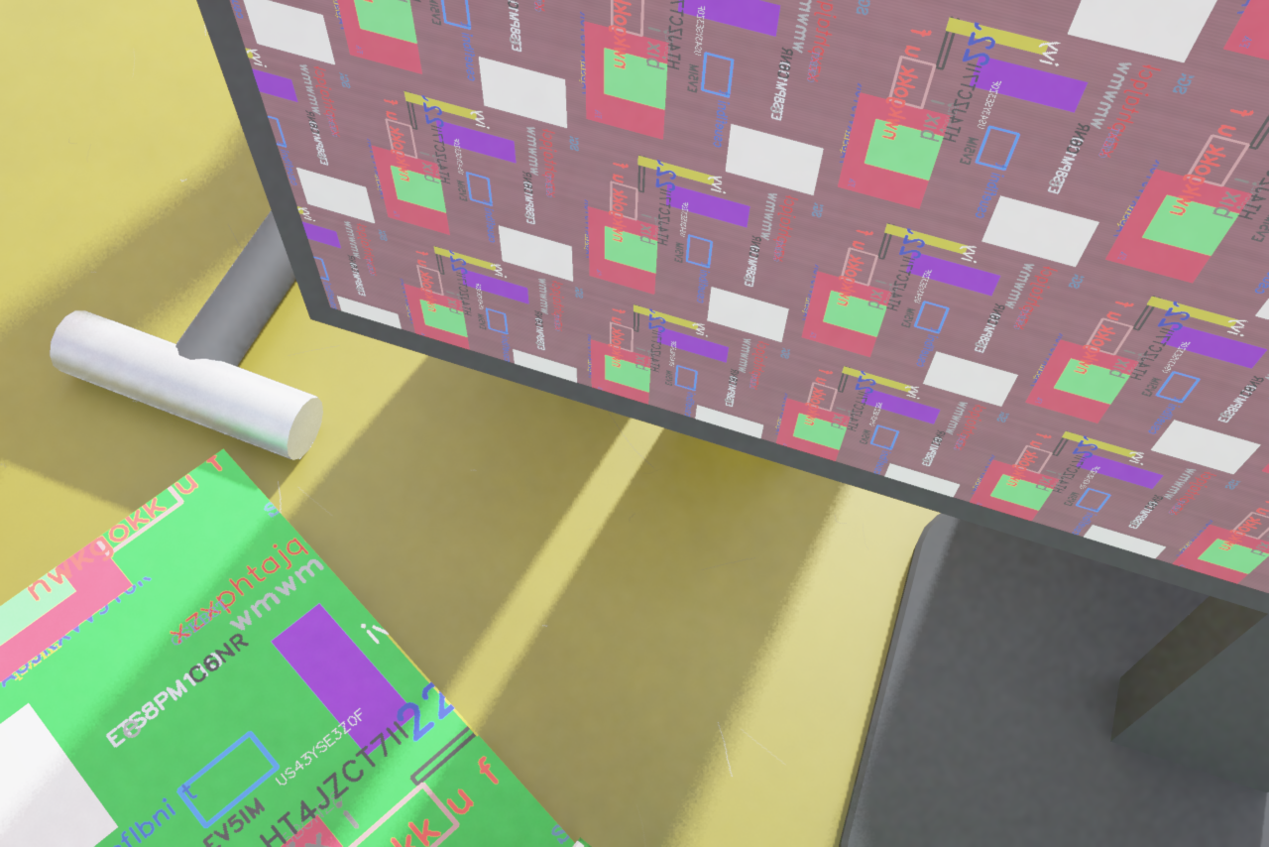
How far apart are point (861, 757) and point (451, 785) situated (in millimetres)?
146

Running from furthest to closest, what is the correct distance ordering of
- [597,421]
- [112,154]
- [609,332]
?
[112,154] → [597,421] → [609,332]

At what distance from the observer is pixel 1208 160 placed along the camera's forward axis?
20.9 centimetres

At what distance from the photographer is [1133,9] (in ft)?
0.624

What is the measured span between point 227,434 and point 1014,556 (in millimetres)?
316

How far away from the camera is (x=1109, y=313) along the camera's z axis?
248mm

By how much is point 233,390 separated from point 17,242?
15.3 centimetres

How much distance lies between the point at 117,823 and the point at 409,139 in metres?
0.278

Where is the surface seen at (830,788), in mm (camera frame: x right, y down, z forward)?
(70, 131, 446)

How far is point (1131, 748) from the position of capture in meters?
0.446

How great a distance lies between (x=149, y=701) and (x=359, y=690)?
0.074 meters

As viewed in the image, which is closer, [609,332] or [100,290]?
[609,332]

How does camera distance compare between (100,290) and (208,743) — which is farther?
(100,290)

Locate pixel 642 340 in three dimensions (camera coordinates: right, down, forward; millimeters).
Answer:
(2, -21, 312)

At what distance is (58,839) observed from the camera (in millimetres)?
421

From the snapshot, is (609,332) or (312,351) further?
(312,351)

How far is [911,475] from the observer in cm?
32.3

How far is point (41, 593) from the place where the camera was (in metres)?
0.465

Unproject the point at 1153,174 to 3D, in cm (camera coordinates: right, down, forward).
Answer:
(9.0, -4.3, 21.5)

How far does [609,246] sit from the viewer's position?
0.933 feet

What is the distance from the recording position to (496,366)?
0.349m

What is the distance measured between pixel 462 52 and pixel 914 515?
314 millimetres

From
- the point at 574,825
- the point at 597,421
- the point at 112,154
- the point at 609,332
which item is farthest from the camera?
the point at 112,154
